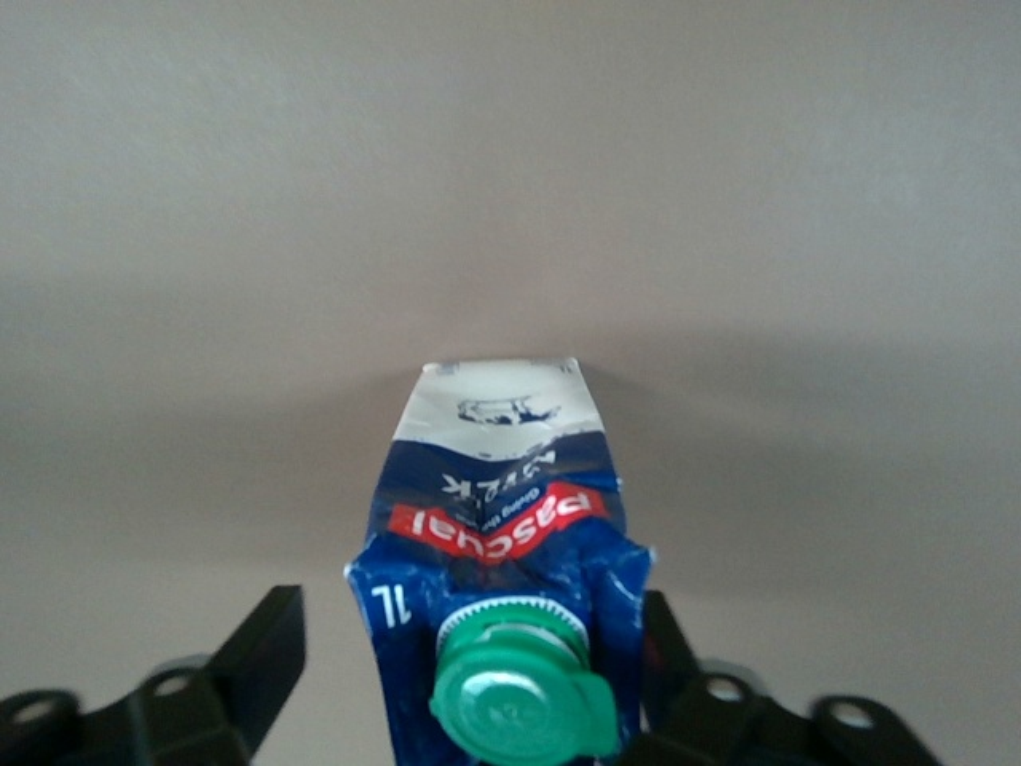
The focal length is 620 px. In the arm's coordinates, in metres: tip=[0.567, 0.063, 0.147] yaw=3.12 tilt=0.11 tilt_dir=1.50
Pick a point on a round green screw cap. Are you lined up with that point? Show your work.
Round green screw cap: at (514, 683)
Spot straight below the gripper: (473, 610)
Gap right in the picture ≈ 0.011 m
Gap up in the picture ≈ 0.017 m (as if seen from straight overhead; perspective puts the point's pixel below the landing spot)
Picture right, in the arm's axes = (cos(yaw), sin(yaw)) = (cos(3.12), sin(3.12)) = (-1.000, 0.022)
Picture up, in the arm's axes = (-sin(yaw), cos(yaw)) = (-0.022, -1.000)
Move = gap right · picture right + gap up · picture up = 0.011 · (-1.000, 0.022) + 0.017 · (-0.022, -1.000) = (-0.011, -0.017) m
Goal = tip + move = (0.567, 0.063) + (-0.011, -0.017) = (0.556, 0.046) m
Distance to move = √((-0.011)² + (-0.017)²) = 0.02025 m
Lined up (within 0.02 m)? 0.02025 ≥ 0.02, so no
